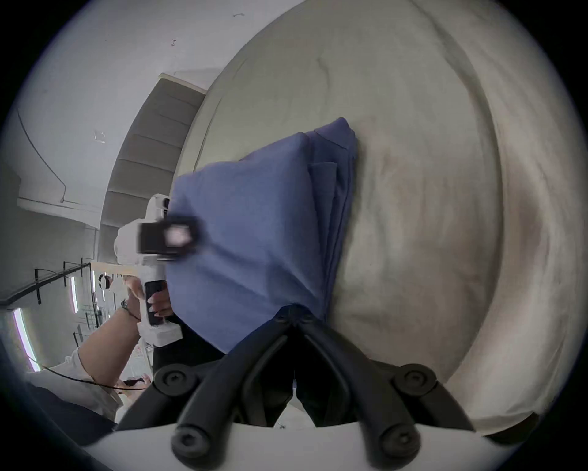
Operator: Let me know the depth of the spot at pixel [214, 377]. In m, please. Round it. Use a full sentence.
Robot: The spot at pixel [214, 377] is at a depth of 0.04 meters.
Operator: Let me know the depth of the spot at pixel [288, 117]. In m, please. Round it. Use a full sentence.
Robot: The spot at pixel [288, 117] is at a depth of 0.15 meters.
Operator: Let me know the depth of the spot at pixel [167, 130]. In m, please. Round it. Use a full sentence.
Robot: The spot at pixel [167, 130] is at a depth of 0.67 meters.
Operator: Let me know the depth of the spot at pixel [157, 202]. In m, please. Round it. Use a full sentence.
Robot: The spot at pixel [157, 202] is at a depth of 0.20 meters.
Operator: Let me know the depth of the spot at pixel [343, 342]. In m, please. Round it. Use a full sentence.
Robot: The spot at pixel [343, 342] is at a depth of 0.07 meters.
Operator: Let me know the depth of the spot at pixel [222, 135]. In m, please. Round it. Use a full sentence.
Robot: The spot at pixel [222, 135] is at a depth of 0.25 meters.
